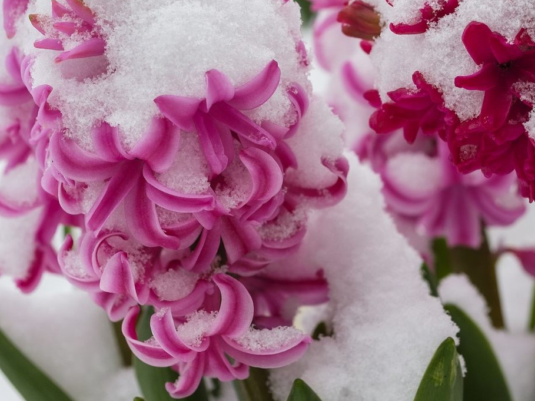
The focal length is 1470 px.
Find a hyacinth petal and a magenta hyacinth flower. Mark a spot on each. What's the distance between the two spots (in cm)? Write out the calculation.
Hyacinth petal: pixel (270, 353), depth: about 26.9 cm
Magenta hyacinth flower: pixel (213, 339), depth: about 26.7 cm
Difference across the image: about 1.1 cm
Depth difference = 26.9 - 26.7 = 0.2 cm
Total distance = sqrt(difference across the image^2 + depth difference^2) = sqrt(1.1^2 + 0.2^2) = 1.1 cm
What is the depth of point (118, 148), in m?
0.246
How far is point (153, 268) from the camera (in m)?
0.267
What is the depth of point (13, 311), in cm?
33.5
